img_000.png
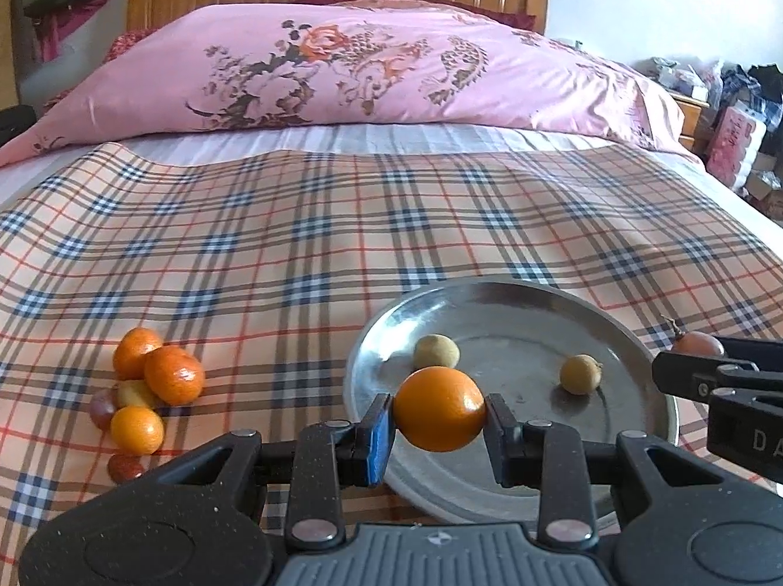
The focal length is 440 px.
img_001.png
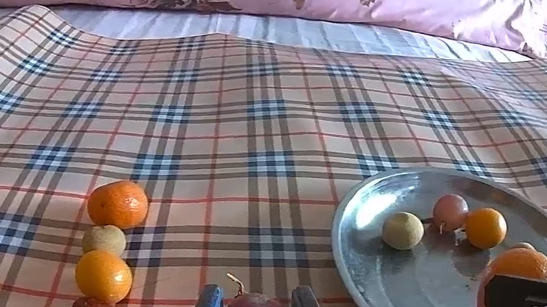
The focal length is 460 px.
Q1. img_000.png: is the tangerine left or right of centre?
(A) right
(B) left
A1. B

